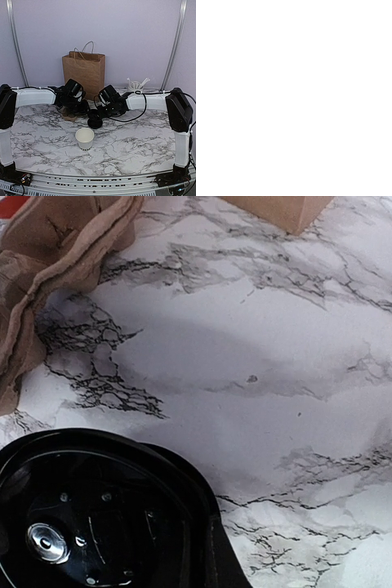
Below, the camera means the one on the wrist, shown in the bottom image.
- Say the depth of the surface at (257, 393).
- 15.8 centimeters.
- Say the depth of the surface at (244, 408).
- 15.8 centimeters.
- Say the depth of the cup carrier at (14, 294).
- 14.0 centimeters.
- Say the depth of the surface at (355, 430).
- 14.5 centimeters.
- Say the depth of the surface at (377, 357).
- 14.9 centimeters.
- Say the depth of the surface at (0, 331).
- 18.5 centimeters.
